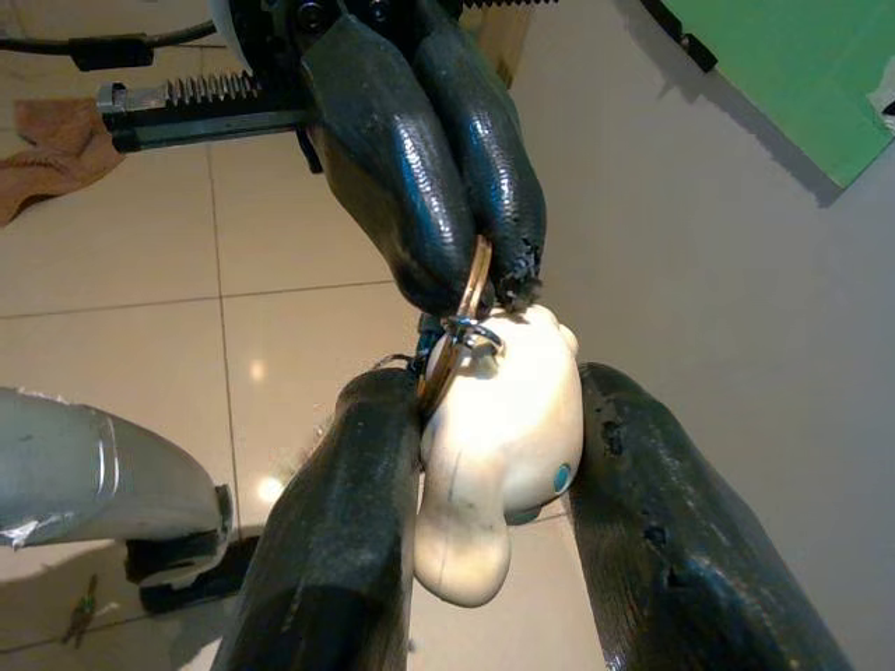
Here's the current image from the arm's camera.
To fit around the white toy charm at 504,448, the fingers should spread 0.8 in.
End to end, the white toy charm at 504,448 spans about 1.7 in.
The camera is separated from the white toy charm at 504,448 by 2.9 in.
